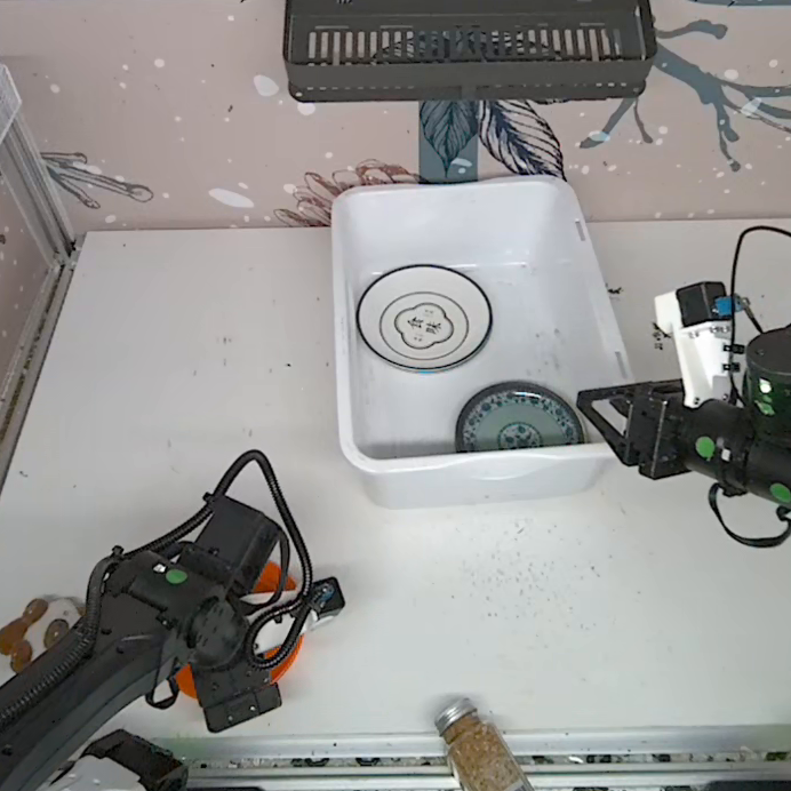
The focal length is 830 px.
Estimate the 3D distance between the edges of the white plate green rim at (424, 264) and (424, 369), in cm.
15.8
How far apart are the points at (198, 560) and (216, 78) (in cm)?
64.9
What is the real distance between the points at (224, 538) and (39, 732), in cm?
22.8
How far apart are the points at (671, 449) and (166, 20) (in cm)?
79.1
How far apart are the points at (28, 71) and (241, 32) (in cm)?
29.2
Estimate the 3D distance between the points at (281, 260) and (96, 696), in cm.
76.9
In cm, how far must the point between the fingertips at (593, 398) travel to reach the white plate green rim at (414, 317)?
43.2
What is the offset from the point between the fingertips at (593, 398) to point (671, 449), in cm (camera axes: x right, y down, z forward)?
3.8, 2.8, -9.1
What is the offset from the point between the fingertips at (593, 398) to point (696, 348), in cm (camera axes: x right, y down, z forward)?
6.1, -4.7, -8.1
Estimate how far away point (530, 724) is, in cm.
81.2
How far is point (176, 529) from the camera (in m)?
0.69
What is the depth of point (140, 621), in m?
0.57
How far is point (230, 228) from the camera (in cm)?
126.3
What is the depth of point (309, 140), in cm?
114.7
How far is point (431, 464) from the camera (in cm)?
82.6
